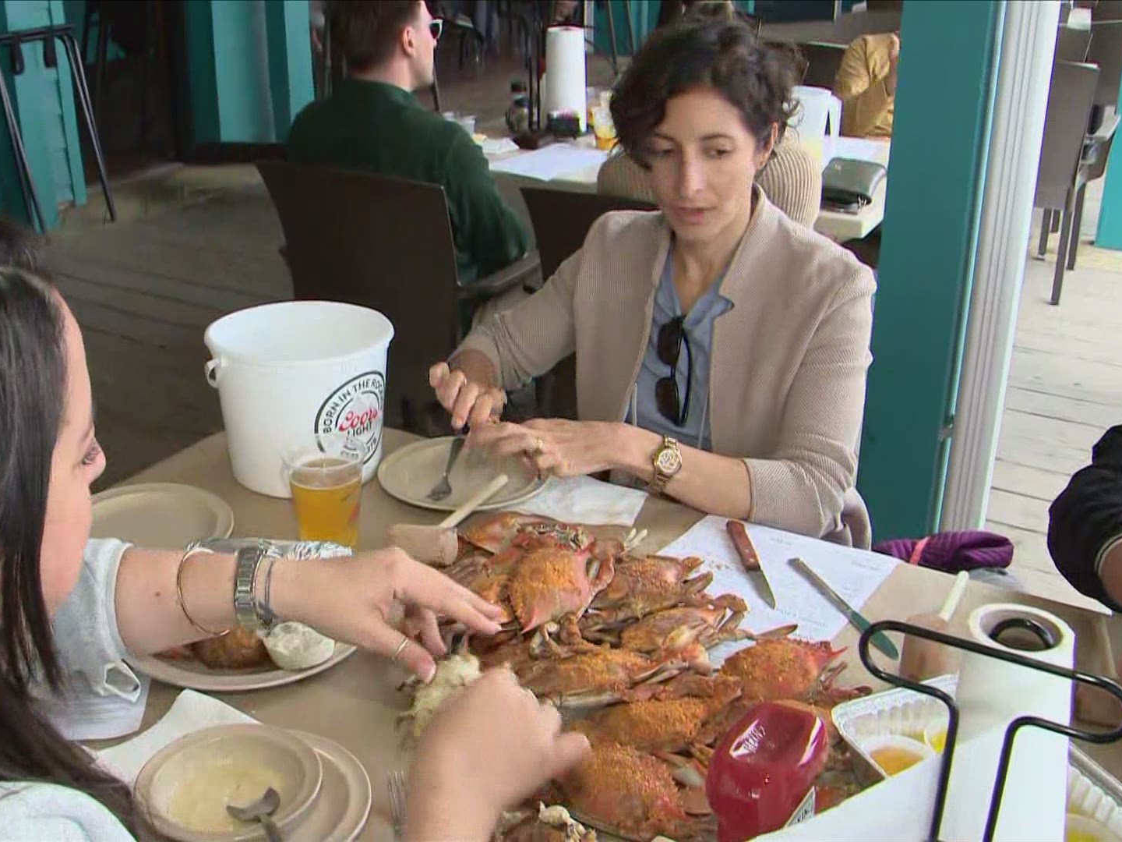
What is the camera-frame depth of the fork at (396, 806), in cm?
100.5
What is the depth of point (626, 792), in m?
0.948
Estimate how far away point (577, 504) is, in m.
1.525
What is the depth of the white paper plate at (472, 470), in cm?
160.0
